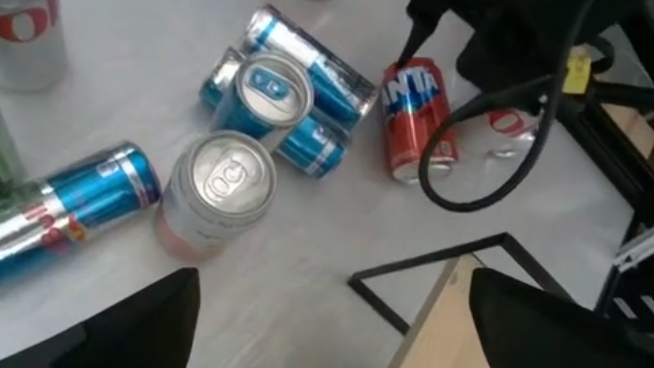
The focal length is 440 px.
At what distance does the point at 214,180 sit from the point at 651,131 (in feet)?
2.56

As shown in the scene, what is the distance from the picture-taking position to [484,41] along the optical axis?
1.023 ft

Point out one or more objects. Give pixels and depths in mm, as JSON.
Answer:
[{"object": "upright silver-topped can", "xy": [220, 192], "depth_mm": 254}]

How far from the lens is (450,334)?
26.3 cm

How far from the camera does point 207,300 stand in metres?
0.35

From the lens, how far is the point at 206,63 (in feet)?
1.37

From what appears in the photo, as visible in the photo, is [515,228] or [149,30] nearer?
[149,30]

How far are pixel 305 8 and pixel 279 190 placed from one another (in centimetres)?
21.7

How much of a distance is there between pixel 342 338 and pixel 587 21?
0.971 feet

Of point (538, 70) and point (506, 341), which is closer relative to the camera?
point (506, 341)

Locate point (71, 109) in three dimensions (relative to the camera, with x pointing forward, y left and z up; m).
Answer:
(0.347, 0.209, 0.061)

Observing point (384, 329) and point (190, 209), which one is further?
point (384, 329)

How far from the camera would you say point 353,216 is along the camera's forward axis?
44.1 cm

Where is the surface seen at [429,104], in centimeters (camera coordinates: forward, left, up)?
(44.8, -10.0, 7.8)

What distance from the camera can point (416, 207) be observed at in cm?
48.0

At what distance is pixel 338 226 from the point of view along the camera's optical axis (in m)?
0.43

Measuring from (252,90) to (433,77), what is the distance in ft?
0.81

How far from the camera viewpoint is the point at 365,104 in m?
0.43
